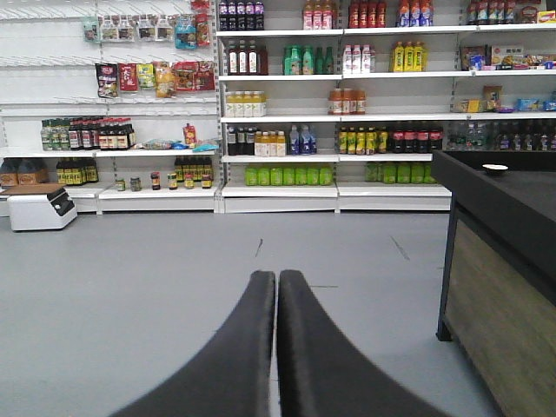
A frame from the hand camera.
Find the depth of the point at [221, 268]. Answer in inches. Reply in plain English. The distance from the camera to the point at [221, 268] is 93.5in.
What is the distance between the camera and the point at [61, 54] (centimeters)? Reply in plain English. From the viewpoint of this photo, the point at [61, 54] is 341.5cm away.
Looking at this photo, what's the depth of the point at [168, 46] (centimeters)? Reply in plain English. The range from the camera to the point at [168, 46] is 337.5cm.
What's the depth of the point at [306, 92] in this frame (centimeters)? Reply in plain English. The point at [306, 92] appears at a camera distance of 341.4cm.
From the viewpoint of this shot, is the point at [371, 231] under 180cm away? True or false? false
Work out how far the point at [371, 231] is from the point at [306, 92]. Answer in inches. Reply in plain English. Between the point at [371, 231] and the point at [306, 92], the distance is 49.3in.
